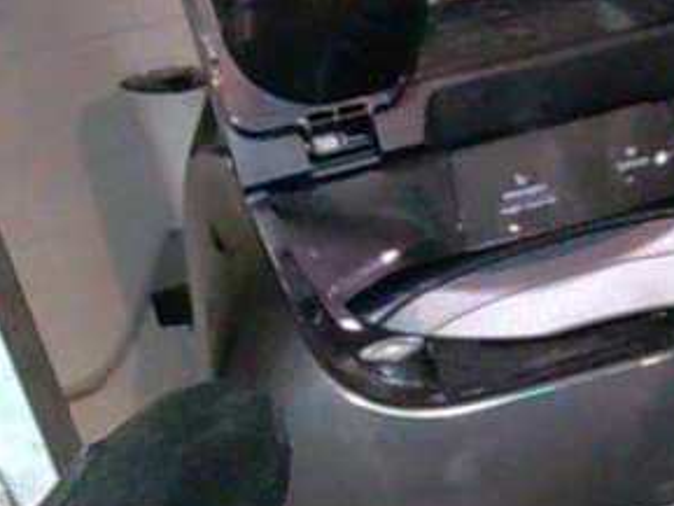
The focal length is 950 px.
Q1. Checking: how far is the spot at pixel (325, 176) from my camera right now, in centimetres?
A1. 63.4 cm

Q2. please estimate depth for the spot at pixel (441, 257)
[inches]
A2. 25.8 in

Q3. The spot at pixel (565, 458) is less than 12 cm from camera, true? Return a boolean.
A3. false

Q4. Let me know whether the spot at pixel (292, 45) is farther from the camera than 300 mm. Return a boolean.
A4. true

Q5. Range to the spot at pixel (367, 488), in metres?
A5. 0.300 m

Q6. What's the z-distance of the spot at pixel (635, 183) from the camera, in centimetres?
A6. 67.6 cm

